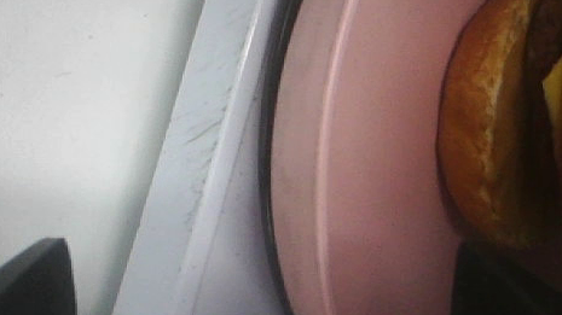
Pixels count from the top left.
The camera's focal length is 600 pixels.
Prompt: Measured from the burger located at <536, 99>, is the pink plate located at <363, 162> up or down in the camera frame?
Response: down

Prompt: Moving the pink plate located at <363, 162> horizontally to reach the burger located at <536, 99>: right or left?
Response: right

